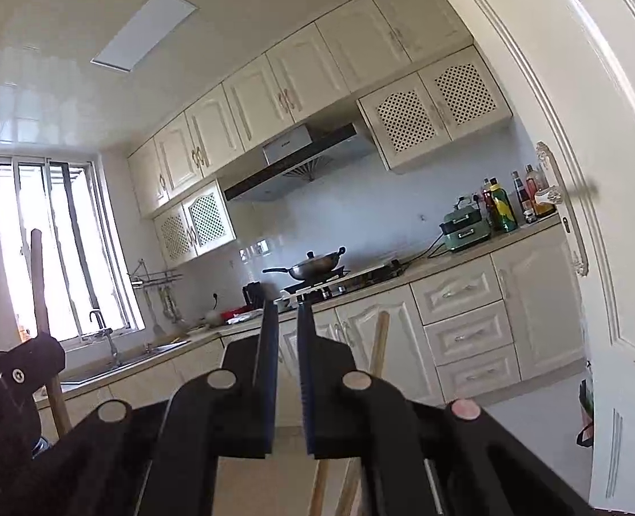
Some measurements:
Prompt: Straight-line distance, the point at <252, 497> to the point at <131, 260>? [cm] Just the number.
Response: 177

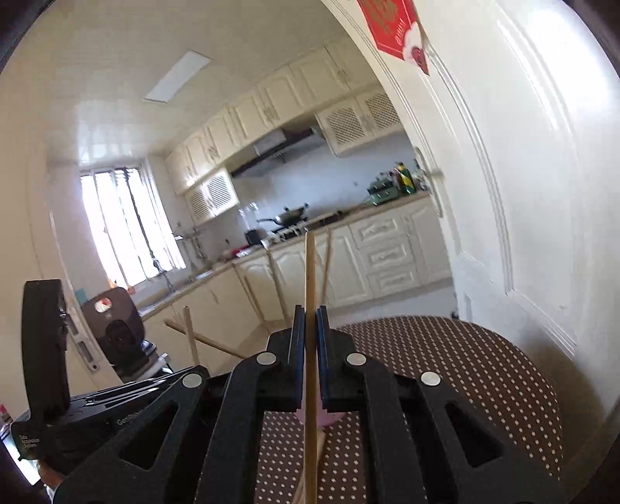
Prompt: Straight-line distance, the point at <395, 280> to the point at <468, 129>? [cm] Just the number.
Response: 160

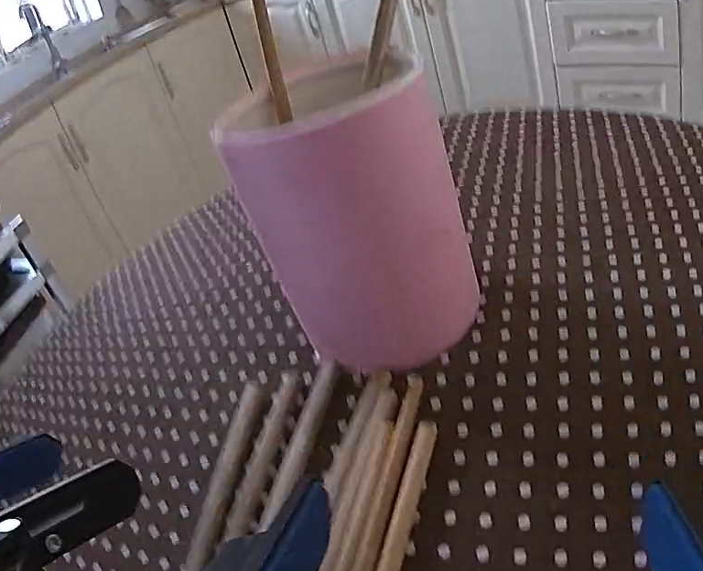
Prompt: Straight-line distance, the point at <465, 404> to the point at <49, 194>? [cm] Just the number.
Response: 160

